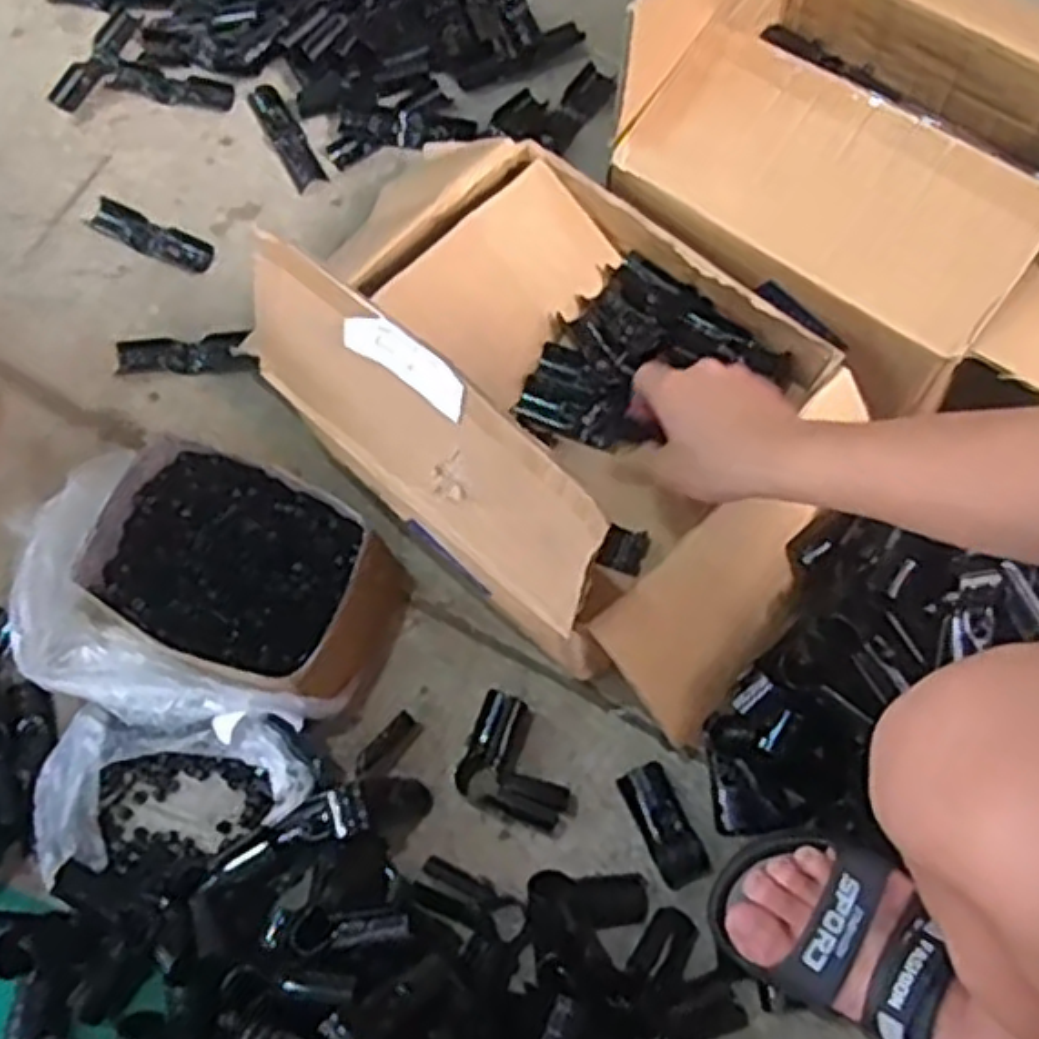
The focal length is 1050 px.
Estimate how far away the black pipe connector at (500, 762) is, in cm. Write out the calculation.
Edges: (458, 760), (574, 809)
True size: about 9.2 cm
Size in the image = sqrt((574 - 458)^2 + (809 - 760)^2) = 126 px
Distance from the camera = focal length * true size / size in the image = 1050 * 9.2 / 126 = 76.7 cm
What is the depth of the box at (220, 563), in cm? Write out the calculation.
Edges: (104, 504), (389, 647)
True size: about 24.2 cm
Size in the image = sqrt((389 - 104)^2 + (647 - 504)^2) = 319 px
Distance from the camera = focal length * true size / size in the image = 1050 * 24.2 / 319 = 79.7 cm
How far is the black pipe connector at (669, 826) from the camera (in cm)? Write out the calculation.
Edges: (633, 768), (693, 885)
True size: about 9.4 cm
Size in the image = sqrt((693 - 633)^2 + (885 - 768)^2) = 131 px
Distance from the camera = focal length * true size / size in the image = 1050 * 9.4 / 131 = 75.3 cm
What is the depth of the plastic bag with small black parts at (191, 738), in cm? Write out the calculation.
Edges: (32, 850), (316, 766)
True size: about 21.5 cm
Size in the image = sqrt((316 - 32)^2 + (850 - 766)^2) = 296 px
Distance from the camera = focal length * true size / size in the image = 1050 * 21.5 / 296 = 76.3 cm
